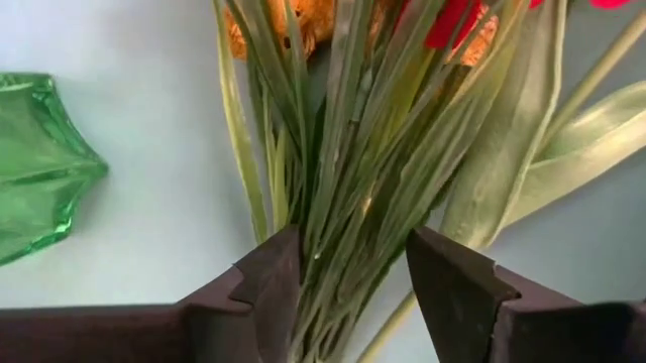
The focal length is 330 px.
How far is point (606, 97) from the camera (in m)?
0.101
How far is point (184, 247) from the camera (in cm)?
12.6
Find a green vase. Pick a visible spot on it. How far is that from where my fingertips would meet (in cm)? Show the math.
Where the fingertips would meet: pixel (360, 237), depth ≈ 10.9 cm
Green vase: pixel (40, 171), depth ≈ 10.7 cm
Ahead = object depth - fingertip depth = 10.7 - 10.9 = -0.2 cm
Right of the fingertips ≈ -10.6 cm
Down from the fingertips ≈ -2.2 cm
Total distance = √(ahead² + right² + down²) = √((-0.2)² + (-10.6)² + (-2.2)²) = 10.8 cm
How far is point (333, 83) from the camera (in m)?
0.096
